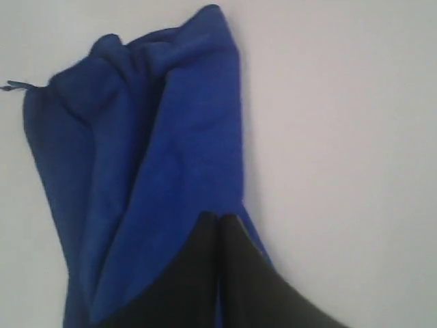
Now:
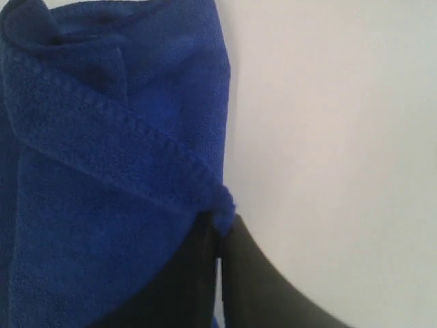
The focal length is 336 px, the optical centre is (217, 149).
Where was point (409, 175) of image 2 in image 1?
[399, 105]
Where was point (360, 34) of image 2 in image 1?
[344, 20]
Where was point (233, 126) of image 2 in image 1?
[258, 89]
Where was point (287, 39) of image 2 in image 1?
[292, 32]
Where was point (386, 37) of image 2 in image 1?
[364, 19]
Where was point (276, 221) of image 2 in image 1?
[295, 148]
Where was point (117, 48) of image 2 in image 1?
[181, 49]
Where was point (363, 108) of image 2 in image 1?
[354, 65]
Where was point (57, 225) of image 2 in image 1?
[145, 151]
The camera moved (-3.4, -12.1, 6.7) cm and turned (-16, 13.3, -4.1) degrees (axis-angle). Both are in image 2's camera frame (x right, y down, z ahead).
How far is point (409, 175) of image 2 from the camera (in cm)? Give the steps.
Same point in image 1: (399, 105)
Lens distortion: small
Corrected for the turn = (399, 105) rotated by (16, -13.3, 4.1) degrees = (322, 23)
Disparity in y = 23 - 175 = -152 px
Pixels from centre = 23 - 149 = -126 px
Depth = (focal length × move down - pixels from centre × move ahead) / disparity = (336 × (-12.1) - (-126) × 6.7) / (-152) = (-4065.6 - (-844.2)) / (-152) = -3221.4 / (-152) = 21.2 cm
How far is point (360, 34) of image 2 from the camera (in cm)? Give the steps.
Same point in image 1: (344, 20)
Lens distortion: small
Corrected for the turn = (344, 20) rotated by (16, -13.3, 4.1) degrees = (286, -82)
Disparity in y = -82 - 34 = -116 px
Pixels from centre = -82 - 149 = -231 px
Depth = (focal length × move down - pixels from centre × move ahead) / disparity = (336 × (-12.1) - (-231) × 6.7) / (-116) = (-4065.6 - (-1547.7)) / (-116) = -2517.9 / (-116) = 21.7 cm
